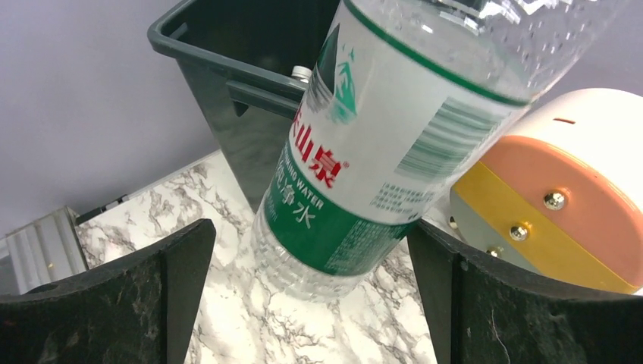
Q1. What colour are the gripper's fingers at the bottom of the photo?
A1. Black

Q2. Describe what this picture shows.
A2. A gripper with two dark fingers is near a clear plastic bottle with a printed label, above a marble-patterned surface with an open container behind it.

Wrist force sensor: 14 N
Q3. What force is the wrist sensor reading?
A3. The wrist force sensor is reading 14 N.

Q4. What's the distance to the spot at (304, 311) from the camera position? No need to be exact.
A4. 486 mm or so.

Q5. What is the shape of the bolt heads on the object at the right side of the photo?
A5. The bolt heads are round.

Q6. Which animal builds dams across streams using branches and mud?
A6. The beaver builds dams across streams using branches and mud.

